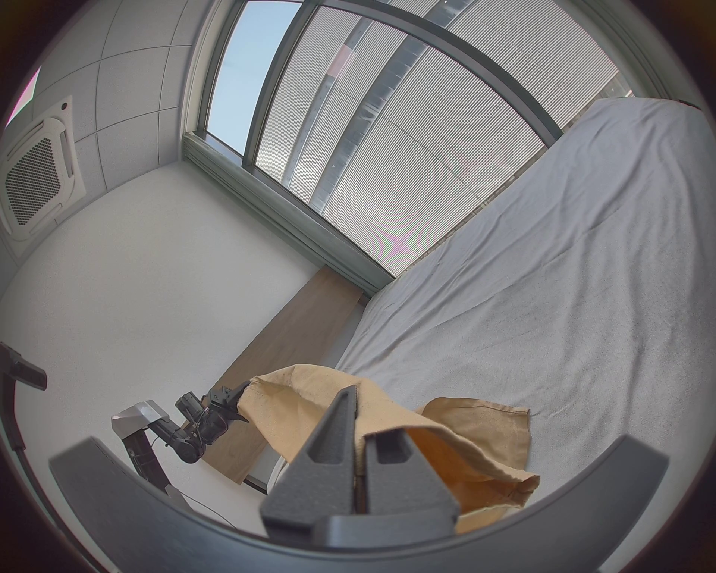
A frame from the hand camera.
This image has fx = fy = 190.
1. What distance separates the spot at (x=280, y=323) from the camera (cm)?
114.3 centimeters
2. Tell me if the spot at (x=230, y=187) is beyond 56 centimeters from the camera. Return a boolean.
True
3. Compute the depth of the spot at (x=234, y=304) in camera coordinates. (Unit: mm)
1108 millimeters
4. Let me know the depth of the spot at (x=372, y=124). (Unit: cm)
94.3 centimeters
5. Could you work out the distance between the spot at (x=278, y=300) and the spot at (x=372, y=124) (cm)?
129.3 centimeters
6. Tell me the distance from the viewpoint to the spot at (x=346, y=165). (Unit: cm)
116.2 centimeters
